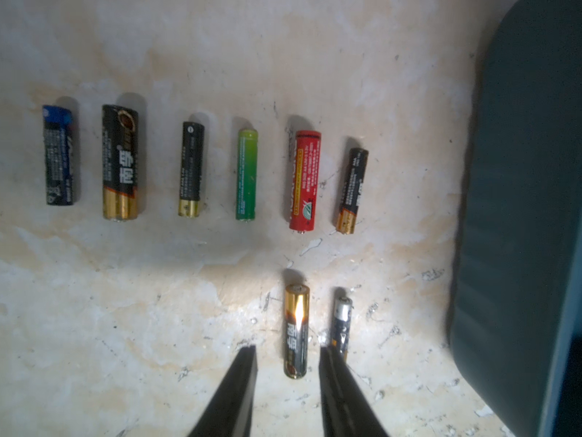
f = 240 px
Prompt: Find the depth of the spot at pixel column 347, row 251. Round it.
Response: 14 cm.

Prompt: Out of the spot at pixel column 116, row 290 and the spot at pixel column 60, row 130, which is closer in?
Response: The spot at pixel column 60, row 130.

Prompt: How far does the camera sit from the spot at pixel column 102, row 409? Round it.
Response: 14 cm.

Prompt: The black-and-gold battery at column 296, row 337 and the spot at pixel column 342, row 393: distance? Round it.
Response: 6 cm.

Prompt: Depth of the spot at pixel column 477, row 190 minus depth of the spot at pixel column 342, row 393? Round it.
Response: 6 cm.

